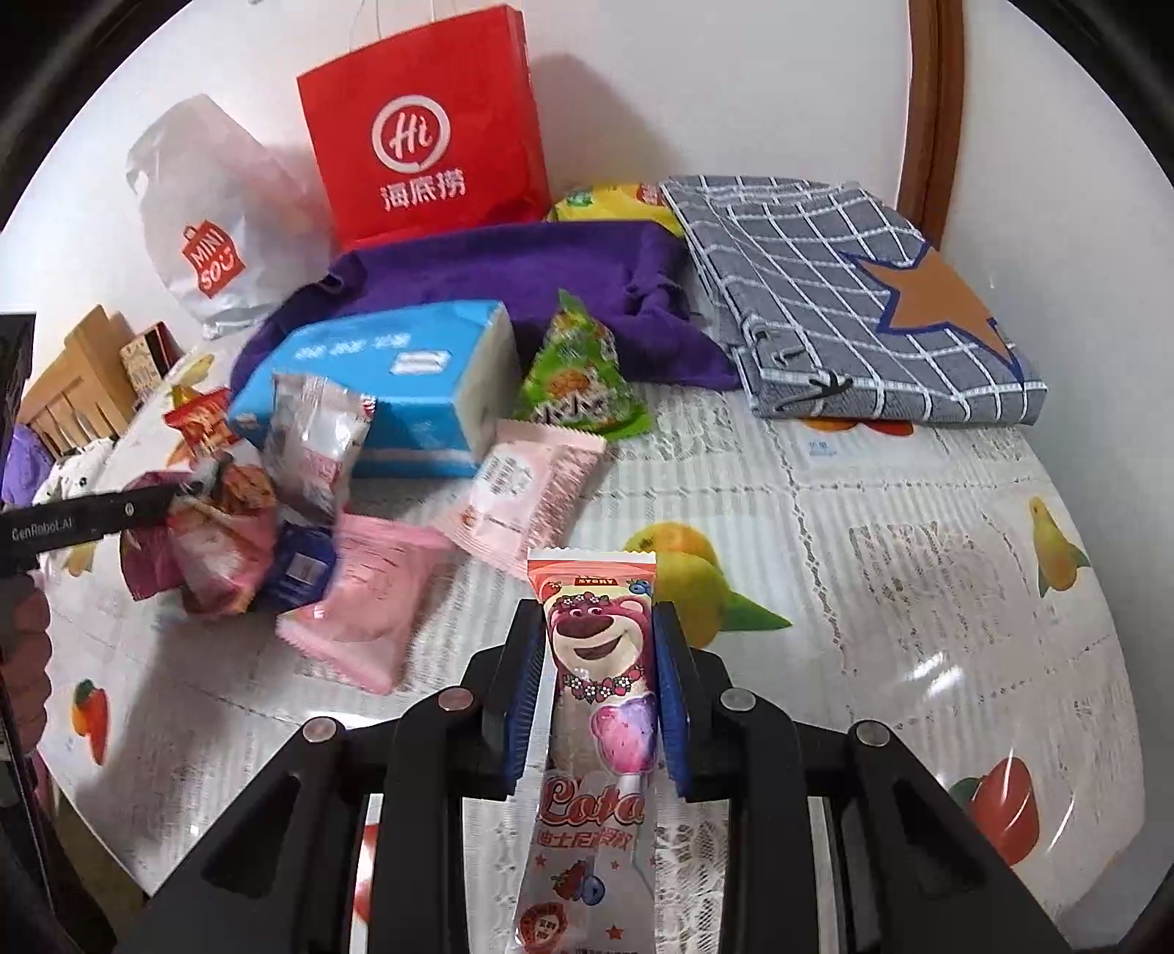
Assess: is the pale pink packet at <515, 508> too wide for a finger spread of 30 millimeters? Yes.
Where the green packet at <572, 385> currently is, that's where the pale pink packet at <515, 508> should go; what's the move in the camera's left/right, up/down and forward/back directions? Give it in millimetres. Right: 23 millimeters, then up: 56 millimeters, then forward: 18 millimeters.
To reach the blue tissue pack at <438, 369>, does the grey checked cloth at <776, 249> need to go left or right, judging by the image? Left.
